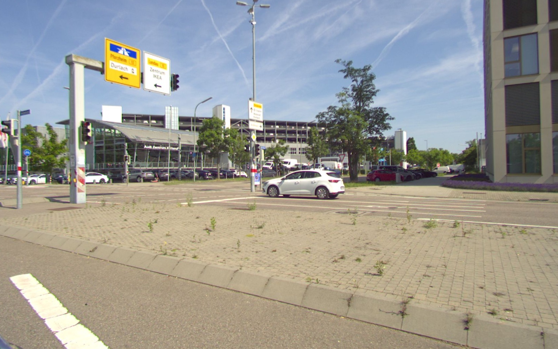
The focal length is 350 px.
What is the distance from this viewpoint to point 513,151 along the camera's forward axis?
2657 centimetres

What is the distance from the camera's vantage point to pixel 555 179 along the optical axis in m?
25.0

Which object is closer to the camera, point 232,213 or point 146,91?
point 232,213

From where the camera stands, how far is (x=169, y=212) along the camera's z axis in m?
9.60

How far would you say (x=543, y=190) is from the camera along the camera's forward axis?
22019 millimetres

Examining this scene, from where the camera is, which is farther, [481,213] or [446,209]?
[446,209]

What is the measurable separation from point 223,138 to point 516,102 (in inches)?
1198

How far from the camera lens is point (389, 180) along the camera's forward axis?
38.2 metres

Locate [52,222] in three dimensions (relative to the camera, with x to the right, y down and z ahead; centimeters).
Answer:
(-527, 109, 795)

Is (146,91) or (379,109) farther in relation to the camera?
(379,109)

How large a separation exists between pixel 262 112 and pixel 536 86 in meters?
19.7

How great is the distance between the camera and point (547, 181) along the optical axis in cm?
2516

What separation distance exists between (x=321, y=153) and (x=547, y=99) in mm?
38386

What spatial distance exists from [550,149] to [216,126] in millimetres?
31806

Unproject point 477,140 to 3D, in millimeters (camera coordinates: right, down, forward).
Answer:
(44102, -7443, 78964)

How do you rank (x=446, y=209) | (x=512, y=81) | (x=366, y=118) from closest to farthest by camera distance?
(x=446, y=209)
(x=512, y=81)
(x=366, y=118)

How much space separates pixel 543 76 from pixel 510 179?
24.2 ft

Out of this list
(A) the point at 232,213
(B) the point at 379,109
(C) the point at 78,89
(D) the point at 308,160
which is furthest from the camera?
(D) the point at 308,160

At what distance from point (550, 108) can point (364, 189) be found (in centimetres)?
1815

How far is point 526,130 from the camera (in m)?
25.7

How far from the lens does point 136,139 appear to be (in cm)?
5709

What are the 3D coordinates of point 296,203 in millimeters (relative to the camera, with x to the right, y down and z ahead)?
(729, 1154, 14515)

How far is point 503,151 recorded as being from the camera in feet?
86.6
